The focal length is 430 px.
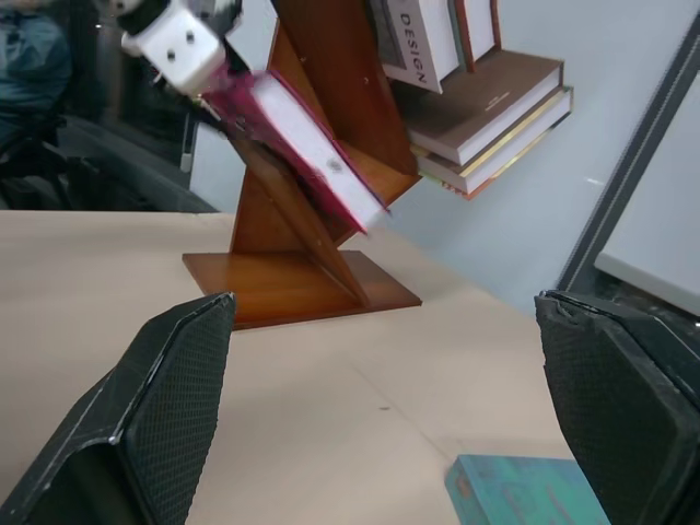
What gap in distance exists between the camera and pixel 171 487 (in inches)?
2.64

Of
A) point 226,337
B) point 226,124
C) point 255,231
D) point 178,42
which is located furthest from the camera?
point 255,231

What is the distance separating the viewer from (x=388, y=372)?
1.488 ft

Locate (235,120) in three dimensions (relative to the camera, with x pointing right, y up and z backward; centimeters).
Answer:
(-9.6, 12.5, -38.2)

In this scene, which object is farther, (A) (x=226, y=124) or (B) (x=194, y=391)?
(A) (x=226, y=124)

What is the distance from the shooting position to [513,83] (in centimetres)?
43.5

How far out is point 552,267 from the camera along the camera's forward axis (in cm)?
82.2

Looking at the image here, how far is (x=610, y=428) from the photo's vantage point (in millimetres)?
71

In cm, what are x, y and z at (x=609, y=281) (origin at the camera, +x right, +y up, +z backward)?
(51.4, -3.8, -82.8)

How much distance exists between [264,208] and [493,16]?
0.354m

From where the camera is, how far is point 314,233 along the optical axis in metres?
0.493

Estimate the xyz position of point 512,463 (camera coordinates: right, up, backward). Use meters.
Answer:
(0.131, -0.157, -0.332)

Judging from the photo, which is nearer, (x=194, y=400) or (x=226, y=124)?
(x=194, y=400)

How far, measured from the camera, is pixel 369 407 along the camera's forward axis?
398 mm

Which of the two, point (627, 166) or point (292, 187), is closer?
point (292, 187)

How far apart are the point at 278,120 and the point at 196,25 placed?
0.286ft

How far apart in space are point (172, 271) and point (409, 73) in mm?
357

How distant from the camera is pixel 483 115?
42.6 cm

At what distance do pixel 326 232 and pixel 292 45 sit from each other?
231 millimetres

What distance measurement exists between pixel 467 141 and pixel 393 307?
9.91 inches

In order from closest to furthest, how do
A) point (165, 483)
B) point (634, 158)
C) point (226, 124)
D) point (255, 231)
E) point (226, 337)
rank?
point (165, 483), point (226, 337), point (226, 124), point (255, 231), point (634, 158)

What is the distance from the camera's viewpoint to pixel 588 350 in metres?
0.077

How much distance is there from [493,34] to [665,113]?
1.839 ft
